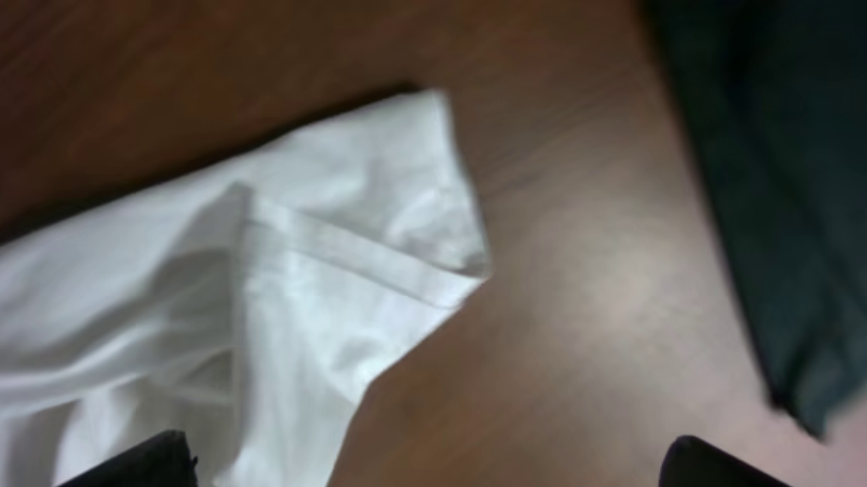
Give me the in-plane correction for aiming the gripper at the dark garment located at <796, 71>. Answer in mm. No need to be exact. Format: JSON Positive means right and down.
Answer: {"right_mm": 197, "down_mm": -60}
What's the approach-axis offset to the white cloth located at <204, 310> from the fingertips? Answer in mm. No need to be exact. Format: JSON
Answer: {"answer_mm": 128}
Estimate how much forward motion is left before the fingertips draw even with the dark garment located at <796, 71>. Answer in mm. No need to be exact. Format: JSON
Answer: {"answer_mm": 218}
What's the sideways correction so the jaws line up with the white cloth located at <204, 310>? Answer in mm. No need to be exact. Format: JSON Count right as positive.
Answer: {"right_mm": -102}
